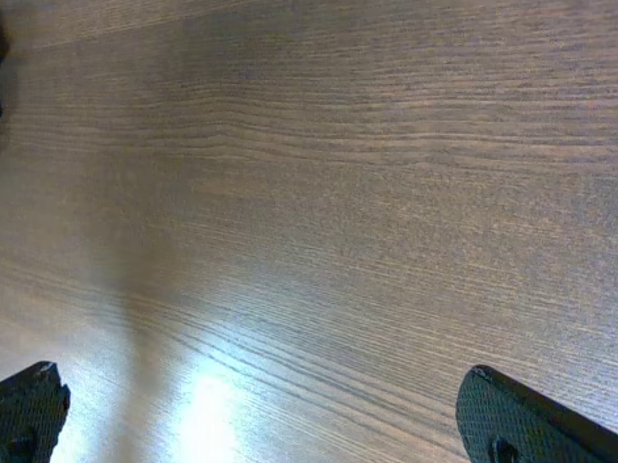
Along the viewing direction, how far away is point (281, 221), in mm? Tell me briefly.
From the lens, point (281, 221) is about 298 millimetres away.
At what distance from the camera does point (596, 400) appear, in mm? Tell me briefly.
Measured from the camera, point (596, 400) is 223 millimetres away.
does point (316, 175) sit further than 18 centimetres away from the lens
Yep.
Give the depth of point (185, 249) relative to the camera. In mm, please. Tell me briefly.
Point (185, 249) has a depth from the camera of 345 millimetres.
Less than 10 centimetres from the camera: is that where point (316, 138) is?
Nope.
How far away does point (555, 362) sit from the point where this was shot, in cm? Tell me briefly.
The distance between the lens and point (555, 362) is 23.0 centimetres.
